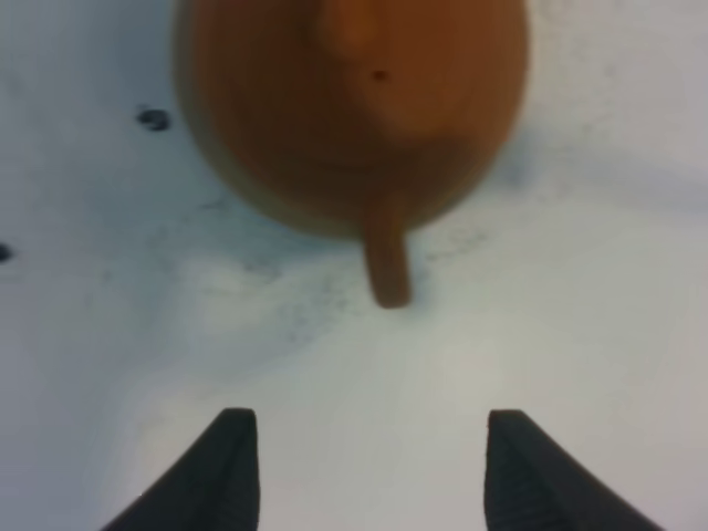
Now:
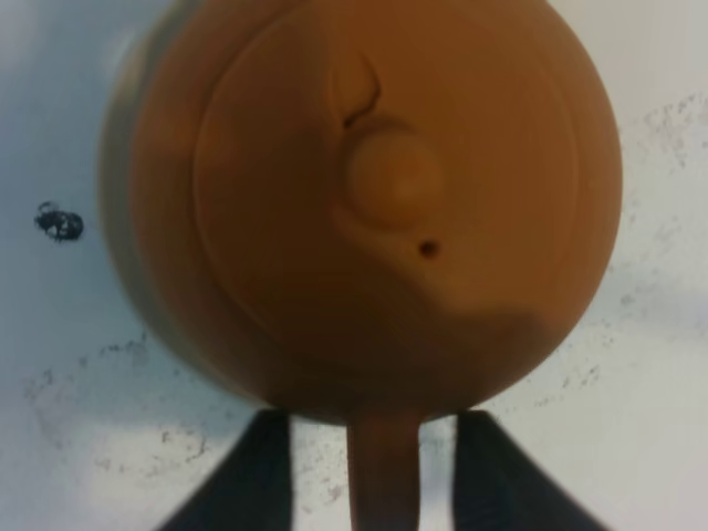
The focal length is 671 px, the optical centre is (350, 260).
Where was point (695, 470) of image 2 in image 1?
[643, 283]
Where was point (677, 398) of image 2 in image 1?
[623, 229]
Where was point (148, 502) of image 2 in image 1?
[236, 339]
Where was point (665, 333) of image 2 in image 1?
[608, 179]
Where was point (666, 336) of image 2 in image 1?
[609, 182]
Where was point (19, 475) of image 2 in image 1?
[147, 329]
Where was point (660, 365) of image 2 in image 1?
[606, 205]
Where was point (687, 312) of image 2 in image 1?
[625, 161]
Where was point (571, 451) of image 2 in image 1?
[540, 278]
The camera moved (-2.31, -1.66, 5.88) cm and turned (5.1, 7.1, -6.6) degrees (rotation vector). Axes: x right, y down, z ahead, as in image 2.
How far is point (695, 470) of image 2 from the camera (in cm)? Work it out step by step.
In image 1: (643, 283)
Lens distortion: small
Without the rotation = (643, 283) rotated by (-5.1, -7.1, 6.6) degrees = (543, 369)
Disparity in x = 543 - 695 = -152 px
Pixels from centre = 543 - 350 = 193 px
Depth = (focal length * move right - pixels from centre * move ahead) / disparity = (671 * (-2.31) - 193 * 5.88) / (-152) = (-1550.01 - 1134.84) / (-152) = -2684.85 / (-152) = 17.7 cm
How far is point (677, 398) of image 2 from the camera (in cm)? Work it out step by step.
In image 1: (623, 229)
Lens distortion: small
Without the rotation = (623, 229) rotated by (-5.1, -7.1, 6.6) degrees = (529, 314)
Disparity in x = 529 - 677 = -148 px
Pixels from centre = 529 - 350 = 179 px
Depth = (focal length * move right - pixels from centre * move ahead) / disparity = (671 * (-2.31) - 179 * 5.88) / (-148) = (-1550.01 - 1052.52) / (-148) = -2602.53 / (-148) = 17.6 cm
